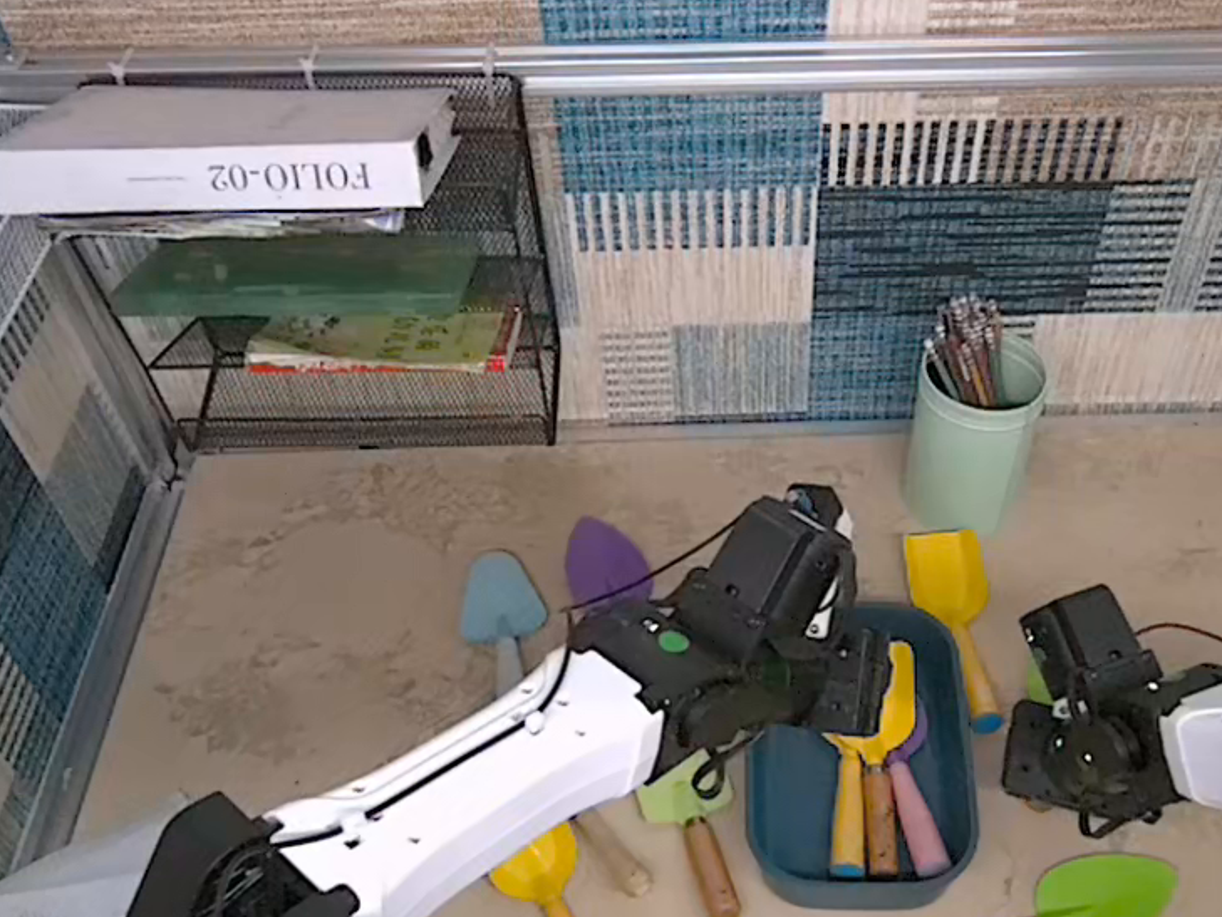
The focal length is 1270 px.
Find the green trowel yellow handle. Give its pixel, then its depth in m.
(1092, 907), 0.924 m
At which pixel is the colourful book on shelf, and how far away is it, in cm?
(441, 341), 102.5 cm
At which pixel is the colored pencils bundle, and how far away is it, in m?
(966, 341), 1.054 m
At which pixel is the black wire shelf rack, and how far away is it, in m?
(433, 327), 1.043 m
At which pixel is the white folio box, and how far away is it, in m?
(207, 161), 0.802 m
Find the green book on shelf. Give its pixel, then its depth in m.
(173, 280), 1.011 m
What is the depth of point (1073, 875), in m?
0.94
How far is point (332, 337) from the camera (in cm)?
102.2
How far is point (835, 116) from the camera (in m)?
1.02
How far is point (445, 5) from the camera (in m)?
0.94
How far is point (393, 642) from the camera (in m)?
1.08
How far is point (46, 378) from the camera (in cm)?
107.7
